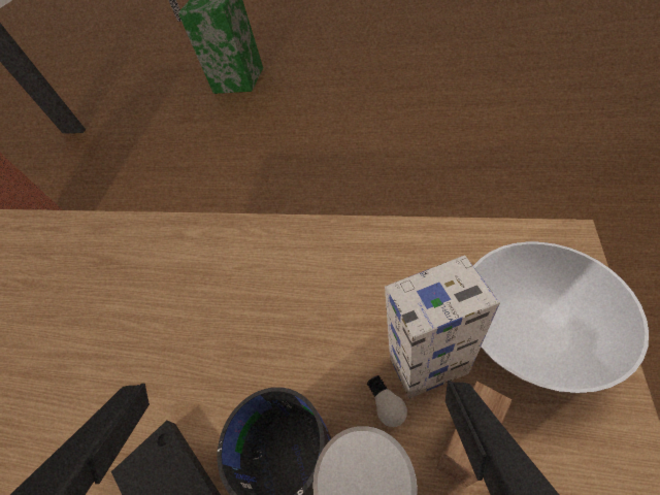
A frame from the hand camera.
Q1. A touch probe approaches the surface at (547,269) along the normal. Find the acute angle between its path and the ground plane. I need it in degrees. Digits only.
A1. 37

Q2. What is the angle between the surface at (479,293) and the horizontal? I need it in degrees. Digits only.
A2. 0

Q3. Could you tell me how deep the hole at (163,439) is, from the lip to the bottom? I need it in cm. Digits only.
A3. 0.4

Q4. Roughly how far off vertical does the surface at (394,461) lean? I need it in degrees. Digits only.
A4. 90

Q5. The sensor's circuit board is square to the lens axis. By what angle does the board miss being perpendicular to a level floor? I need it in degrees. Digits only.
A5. 52

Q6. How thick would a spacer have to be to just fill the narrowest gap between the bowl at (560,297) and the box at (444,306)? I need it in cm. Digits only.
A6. 0.9

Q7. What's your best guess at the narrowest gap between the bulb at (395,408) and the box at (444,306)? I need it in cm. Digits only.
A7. 0.9

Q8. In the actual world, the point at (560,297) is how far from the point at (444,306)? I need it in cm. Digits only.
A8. 23.4

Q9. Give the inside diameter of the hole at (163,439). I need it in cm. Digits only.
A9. 1.2

